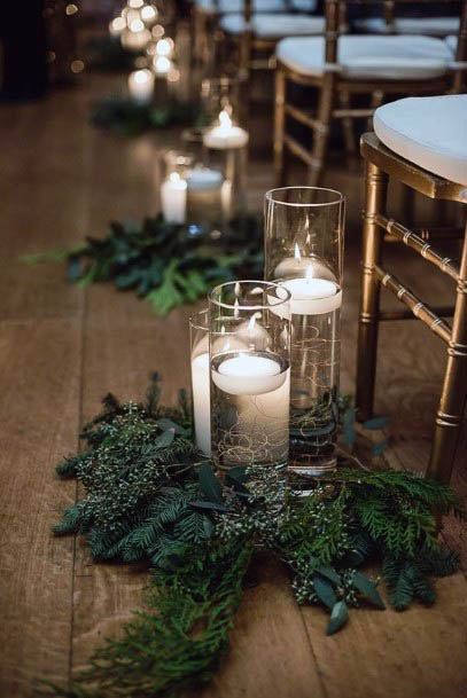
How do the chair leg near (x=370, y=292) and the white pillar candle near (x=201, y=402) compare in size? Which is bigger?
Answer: Going with the chair leg.
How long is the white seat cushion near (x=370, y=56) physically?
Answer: Around 0.37 meters, longest side.
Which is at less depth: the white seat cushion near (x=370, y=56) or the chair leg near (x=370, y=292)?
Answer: Pretty sure it's the chair leg.
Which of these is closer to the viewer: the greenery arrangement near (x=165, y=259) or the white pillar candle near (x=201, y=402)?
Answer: The closer one is the white pillar candle.
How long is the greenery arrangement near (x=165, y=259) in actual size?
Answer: 0.51 meters, roughly.
